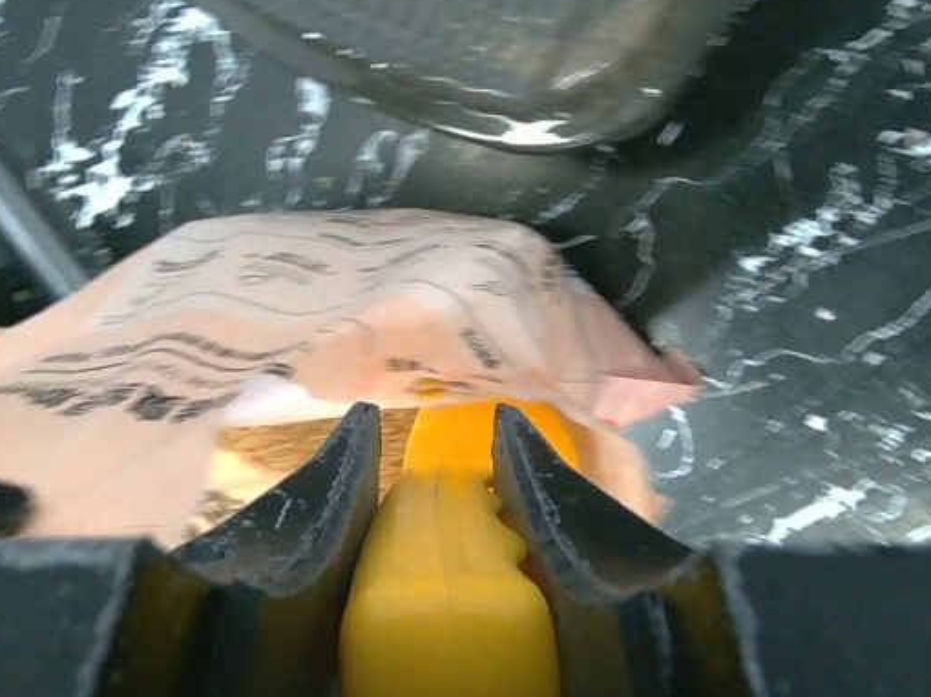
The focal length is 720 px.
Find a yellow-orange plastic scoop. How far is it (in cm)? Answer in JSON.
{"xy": [449, 650], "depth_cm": 7.2}
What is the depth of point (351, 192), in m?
0.375
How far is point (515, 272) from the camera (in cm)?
24.6
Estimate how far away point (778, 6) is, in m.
0.288
